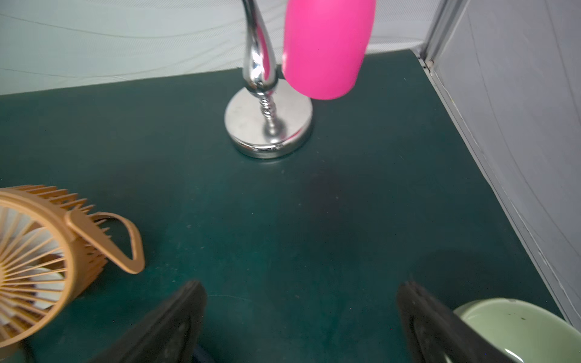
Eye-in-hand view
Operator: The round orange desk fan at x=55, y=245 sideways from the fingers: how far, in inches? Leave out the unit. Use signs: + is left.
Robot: 9.3
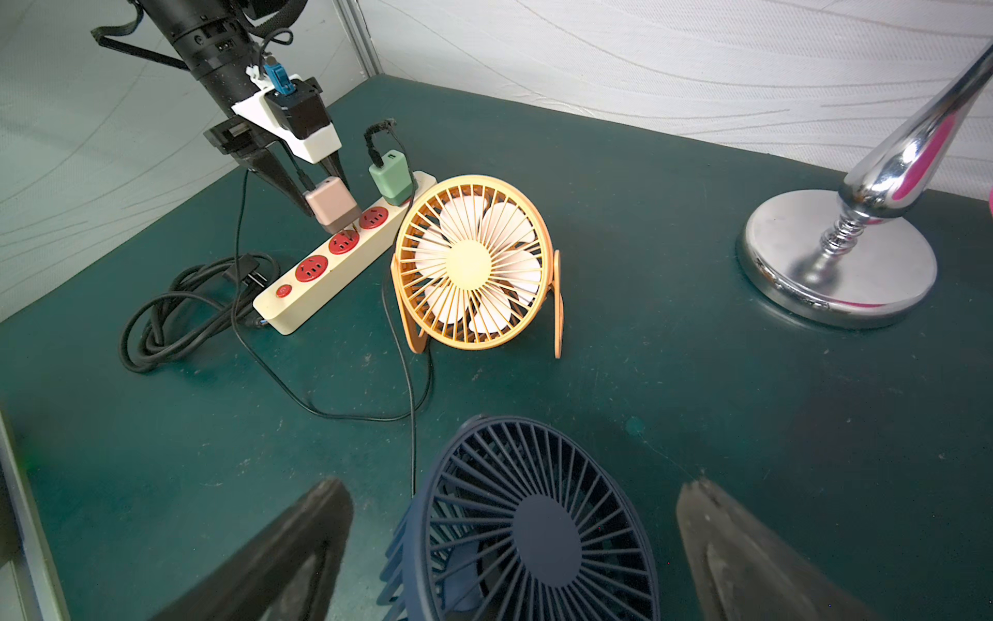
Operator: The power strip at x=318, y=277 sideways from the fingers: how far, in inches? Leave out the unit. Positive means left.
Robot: 8.4
